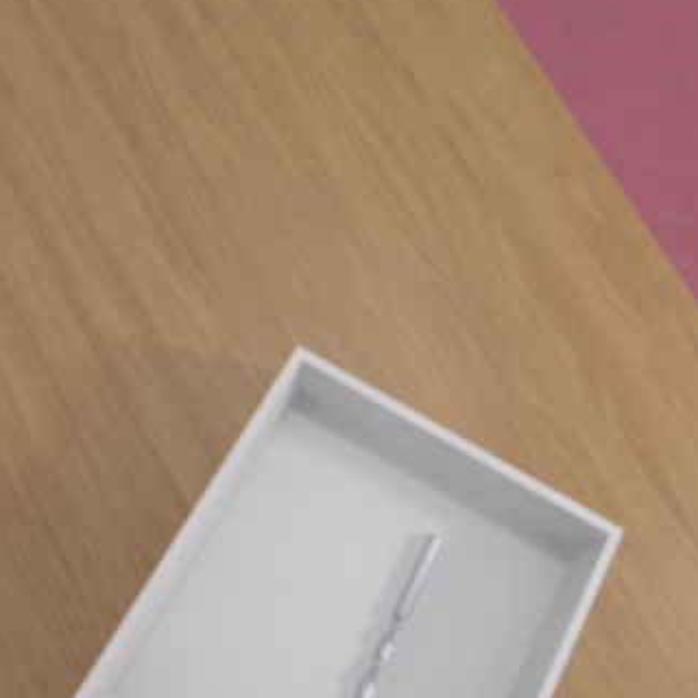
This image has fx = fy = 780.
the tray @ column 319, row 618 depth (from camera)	37.4 cm.
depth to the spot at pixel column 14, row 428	39.8 cm.
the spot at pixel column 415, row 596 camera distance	37.5 cm.
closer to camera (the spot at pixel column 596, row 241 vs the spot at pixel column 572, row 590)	The spot at pixel column 572, row 590.
